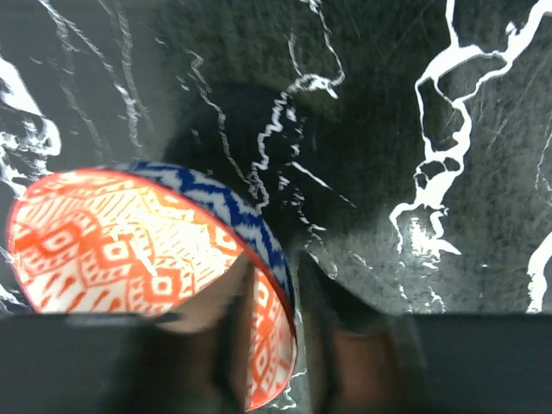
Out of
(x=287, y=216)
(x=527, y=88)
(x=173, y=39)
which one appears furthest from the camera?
(x=287, y=216)

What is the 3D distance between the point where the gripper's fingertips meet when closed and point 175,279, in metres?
0.054

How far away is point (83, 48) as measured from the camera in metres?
0.142

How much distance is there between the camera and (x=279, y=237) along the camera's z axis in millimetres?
161

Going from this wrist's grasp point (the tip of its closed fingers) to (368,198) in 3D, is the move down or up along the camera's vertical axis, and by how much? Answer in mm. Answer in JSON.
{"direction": "up", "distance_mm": 24}

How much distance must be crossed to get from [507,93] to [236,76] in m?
0.093

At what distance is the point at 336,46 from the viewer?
11.5 centimetres

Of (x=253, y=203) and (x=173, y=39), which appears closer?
(x=173, y=39)

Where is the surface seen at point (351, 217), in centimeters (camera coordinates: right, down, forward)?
(3.1, 0.3, 14.5)

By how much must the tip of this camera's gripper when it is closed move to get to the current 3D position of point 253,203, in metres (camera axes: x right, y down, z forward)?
(-0.010, -0.023, 0.007)

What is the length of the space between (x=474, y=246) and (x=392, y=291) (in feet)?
0.135

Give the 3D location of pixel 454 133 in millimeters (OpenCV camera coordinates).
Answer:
(61, -27, 117)

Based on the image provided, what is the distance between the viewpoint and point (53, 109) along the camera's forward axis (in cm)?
16.2

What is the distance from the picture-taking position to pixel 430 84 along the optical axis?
112 millimetres

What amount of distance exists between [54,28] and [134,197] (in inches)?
3.07

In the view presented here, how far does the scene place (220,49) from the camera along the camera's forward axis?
126mm

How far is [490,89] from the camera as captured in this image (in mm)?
108

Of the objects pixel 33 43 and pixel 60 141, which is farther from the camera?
pixel 60 141

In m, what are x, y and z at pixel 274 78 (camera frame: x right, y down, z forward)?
(-0.002, -0.049, 0.126)

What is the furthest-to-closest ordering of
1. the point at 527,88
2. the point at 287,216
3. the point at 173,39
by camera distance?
1. the point at 287,216
2. the point at 173,39
3. the point at 527,88

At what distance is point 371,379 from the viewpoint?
0.060 m

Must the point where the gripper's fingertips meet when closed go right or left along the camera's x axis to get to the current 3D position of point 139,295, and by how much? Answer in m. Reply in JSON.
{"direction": "left", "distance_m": 0.066}

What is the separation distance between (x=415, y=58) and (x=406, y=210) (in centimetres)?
5.7

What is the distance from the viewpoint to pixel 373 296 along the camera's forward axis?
9.0 centimetres

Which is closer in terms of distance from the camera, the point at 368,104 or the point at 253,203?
the point at 368,104

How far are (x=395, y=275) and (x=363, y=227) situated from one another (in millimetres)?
29

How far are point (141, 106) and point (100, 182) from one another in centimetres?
3.8
